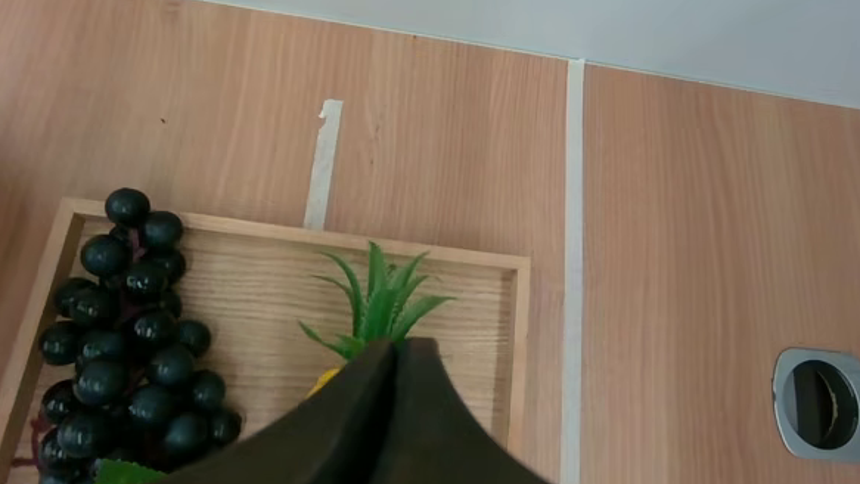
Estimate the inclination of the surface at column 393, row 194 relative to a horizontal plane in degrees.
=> about 0 degrees
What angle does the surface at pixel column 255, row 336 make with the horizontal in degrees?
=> about 1 degree
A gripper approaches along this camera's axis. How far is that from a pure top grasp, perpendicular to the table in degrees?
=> about 14 degrees
